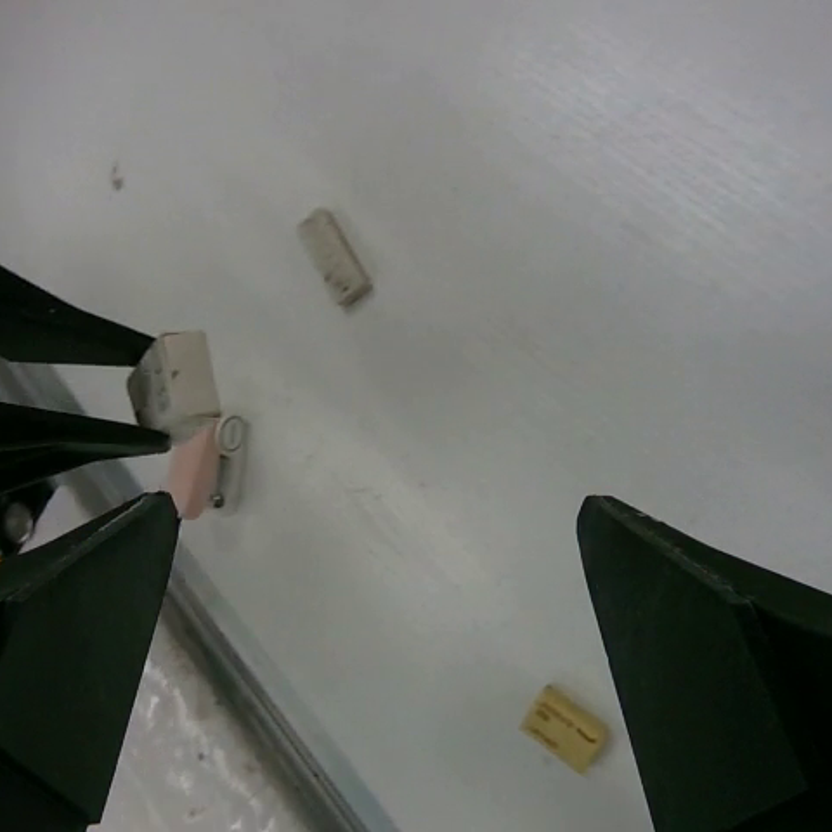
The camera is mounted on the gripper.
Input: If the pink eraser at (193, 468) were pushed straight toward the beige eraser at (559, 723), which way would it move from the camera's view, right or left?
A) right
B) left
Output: A
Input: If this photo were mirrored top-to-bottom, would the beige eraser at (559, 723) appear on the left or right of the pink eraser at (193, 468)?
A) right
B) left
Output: A
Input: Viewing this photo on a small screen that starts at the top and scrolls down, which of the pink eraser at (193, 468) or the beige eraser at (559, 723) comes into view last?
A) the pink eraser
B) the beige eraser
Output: B
